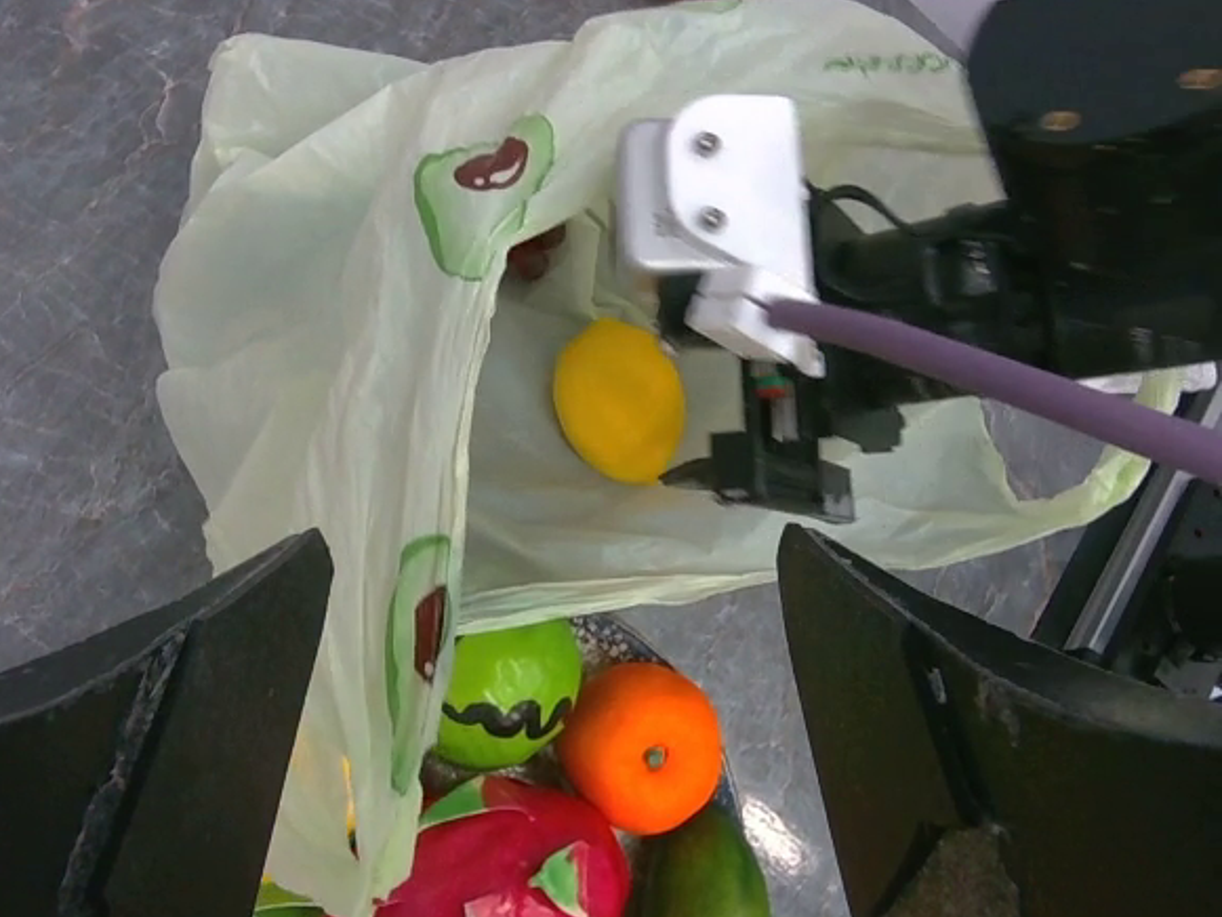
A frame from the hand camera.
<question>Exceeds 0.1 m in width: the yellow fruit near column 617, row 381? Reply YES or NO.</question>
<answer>NO</answer>
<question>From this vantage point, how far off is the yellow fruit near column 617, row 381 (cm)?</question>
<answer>41.8 cm</answer>
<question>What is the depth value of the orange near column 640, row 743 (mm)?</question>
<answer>359 mm</answer>
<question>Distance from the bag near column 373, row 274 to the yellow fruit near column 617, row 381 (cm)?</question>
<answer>21.2 cm</answer>
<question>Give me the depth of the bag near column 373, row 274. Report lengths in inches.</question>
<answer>8.7 in</answer>
